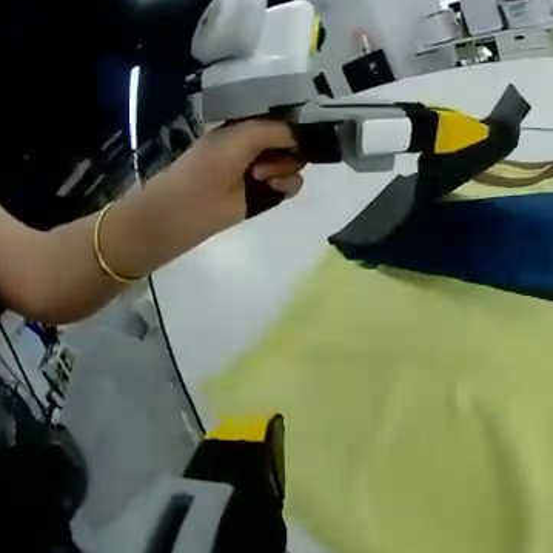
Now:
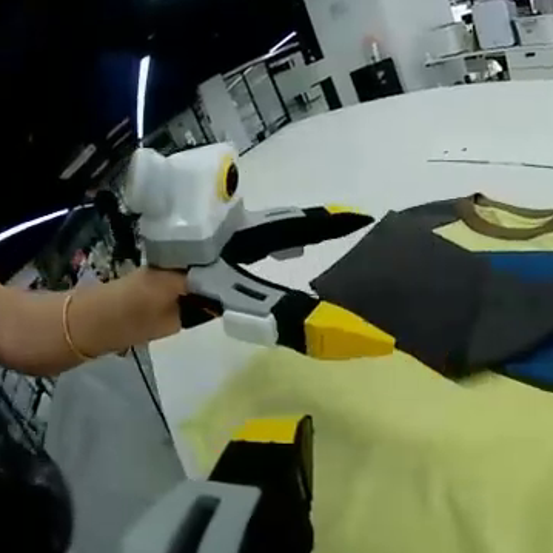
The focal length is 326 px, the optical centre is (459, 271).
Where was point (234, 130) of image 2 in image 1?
hidden
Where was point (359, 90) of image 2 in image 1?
[352, 82]
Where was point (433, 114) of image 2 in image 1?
[430, 95]
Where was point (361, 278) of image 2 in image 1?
[378, 227]
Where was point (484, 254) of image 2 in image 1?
[489, 200]
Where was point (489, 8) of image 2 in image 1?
out of view
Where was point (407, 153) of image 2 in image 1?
hidden
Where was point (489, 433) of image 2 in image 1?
[508, 341]
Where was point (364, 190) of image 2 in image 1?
hidden
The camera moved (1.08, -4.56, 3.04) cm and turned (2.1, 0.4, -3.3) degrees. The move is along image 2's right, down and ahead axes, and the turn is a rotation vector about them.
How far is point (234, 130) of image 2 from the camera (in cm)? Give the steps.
Same point in image 1: hidden, so can't triangulate
Estimated depth ≈ 465.7 cm
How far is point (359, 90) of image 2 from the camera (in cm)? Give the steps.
Same point in image 1: (352, 82)
Lens distortion: too large to triangulate
Estimated depth ≈ 240.9 cm
